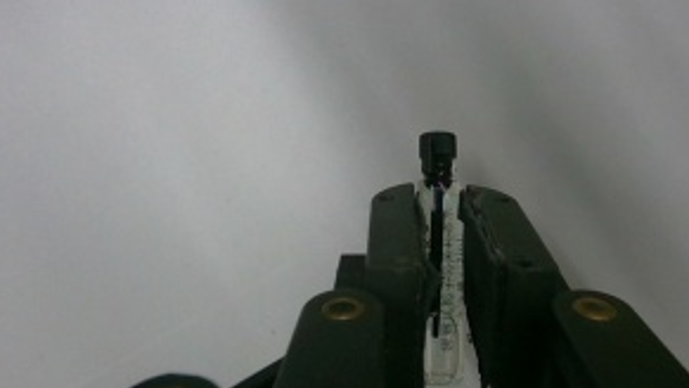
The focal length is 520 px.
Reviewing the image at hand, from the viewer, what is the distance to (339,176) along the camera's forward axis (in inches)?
5.68

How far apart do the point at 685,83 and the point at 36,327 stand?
19.3 centimetres

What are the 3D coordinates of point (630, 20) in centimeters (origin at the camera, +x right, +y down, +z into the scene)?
(8.4, -5.1, 14.3)

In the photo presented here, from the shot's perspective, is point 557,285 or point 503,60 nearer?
point 557,285

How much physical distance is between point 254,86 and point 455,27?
0.061 m

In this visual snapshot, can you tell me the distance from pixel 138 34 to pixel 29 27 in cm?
3.3

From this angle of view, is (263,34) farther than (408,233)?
Yes

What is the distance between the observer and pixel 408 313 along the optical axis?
7.7cm

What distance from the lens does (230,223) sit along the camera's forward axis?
145mm

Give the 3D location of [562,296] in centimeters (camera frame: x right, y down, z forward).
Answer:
(3.2, 1.5, 7.2)

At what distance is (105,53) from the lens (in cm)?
15.8

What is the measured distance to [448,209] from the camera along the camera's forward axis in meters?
0.093

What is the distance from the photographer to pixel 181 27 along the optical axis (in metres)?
0.157

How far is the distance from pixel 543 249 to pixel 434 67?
8.2cm

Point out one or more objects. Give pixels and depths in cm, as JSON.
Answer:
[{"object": "small vial", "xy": [443, 266], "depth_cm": 9.2}]

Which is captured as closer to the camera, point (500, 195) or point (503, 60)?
point (500, 195)

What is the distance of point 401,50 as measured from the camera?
14.9 cm

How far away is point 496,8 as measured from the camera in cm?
14.8
